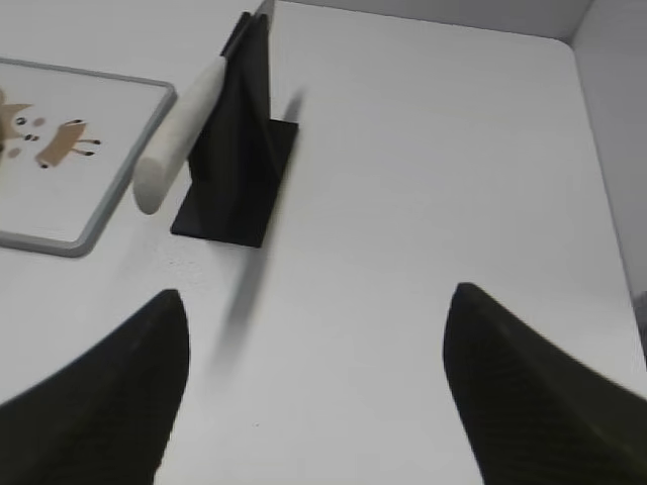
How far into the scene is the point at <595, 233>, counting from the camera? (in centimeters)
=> roughly 44.2 centimeters
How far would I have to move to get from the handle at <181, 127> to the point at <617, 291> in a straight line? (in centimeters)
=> roughly 35.9 centimeters
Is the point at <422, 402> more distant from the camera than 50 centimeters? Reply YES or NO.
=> NO
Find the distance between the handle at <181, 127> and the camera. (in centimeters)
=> roughly 28.8 centimeters
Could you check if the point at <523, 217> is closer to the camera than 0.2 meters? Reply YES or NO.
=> NO
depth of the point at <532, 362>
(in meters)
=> roughly 0.084 meters
